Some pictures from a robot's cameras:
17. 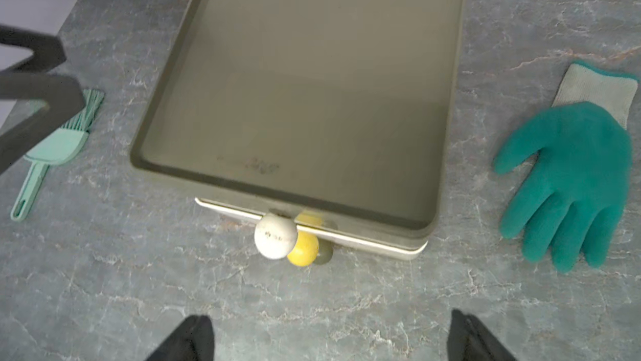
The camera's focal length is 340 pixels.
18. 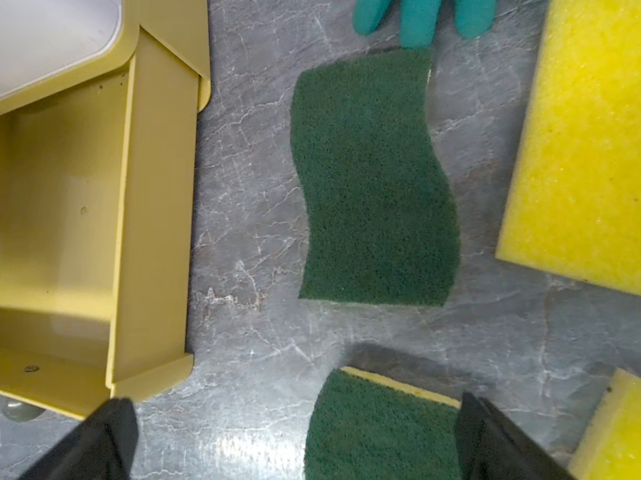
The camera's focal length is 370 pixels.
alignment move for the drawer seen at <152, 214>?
left by 2.9 inches, then up by 0.1 inches
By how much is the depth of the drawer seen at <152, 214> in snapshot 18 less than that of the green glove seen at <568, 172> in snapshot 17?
6.2 inches
